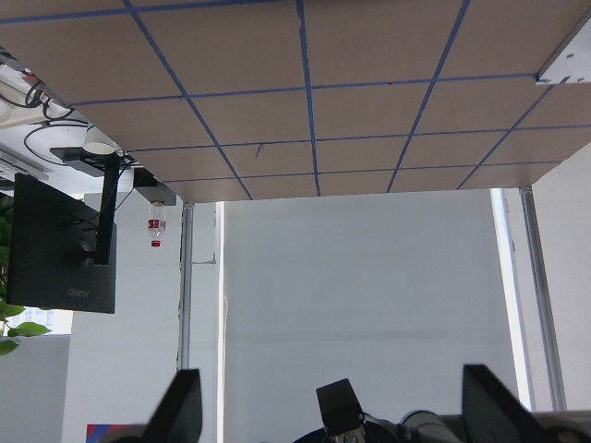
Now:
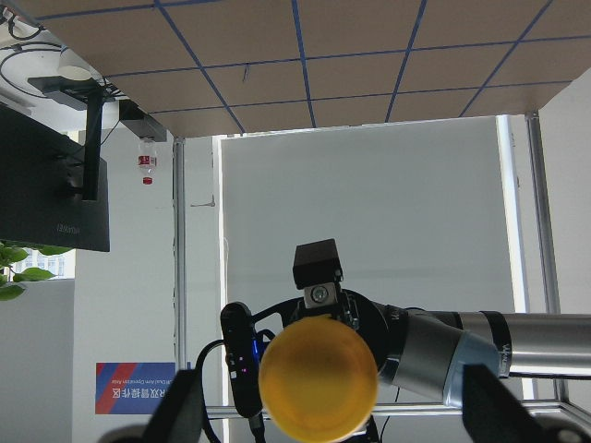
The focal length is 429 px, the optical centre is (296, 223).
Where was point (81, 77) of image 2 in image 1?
[104, 152]
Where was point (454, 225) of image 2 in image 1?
[452, 288]
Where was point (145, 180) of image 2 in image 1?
[153, 243]
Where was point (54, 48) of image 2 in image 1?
[81, 124]
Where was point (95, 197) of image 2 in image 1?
[107, 262]
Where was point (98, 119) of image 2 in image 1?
[115, 188]
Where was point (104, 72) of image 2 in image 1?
[127, 147]
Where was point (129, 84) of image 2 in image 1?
[148, 157]
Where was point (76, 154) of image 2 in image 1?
[91, 220]
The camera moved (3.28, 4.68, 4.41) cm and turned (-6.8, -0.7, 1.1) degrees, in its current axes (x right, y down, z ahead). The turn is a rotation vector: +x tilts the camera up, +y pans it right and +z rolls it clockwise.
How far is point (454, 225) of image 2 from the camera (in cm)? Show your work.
Same point in image 1: (452, 288)
Lens distortion: small
Corrected for the turn = (452, 288) rotated by (6.8, 0.7, -1.1) degrees = (457, 234)
Shift in y = 234 − 225 = 9 px, too small to triangulate
Depth ≈ 245.1 cm
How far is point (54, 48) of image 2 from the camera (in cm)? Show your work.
Same point in image 1: (81, 124)
Lens distortion: small
Corrected for the turn = (81, 124) rotated by (6.8, 0.7, -1.1) degrees = (78, 74)
Shift in y = 74 − 48 = 26 px
Pixels from centre = 74 − 223 = -149 px
Depth = (focal length × move down − pixels from centre × move ahead) ÷ shift = (429 × 4.68 − (-149) × 4.41) ÷ 26 = (2007.72 − (-657.09)) ÷ 26 = 2664.81 ÷ 26 = 102.5 cm
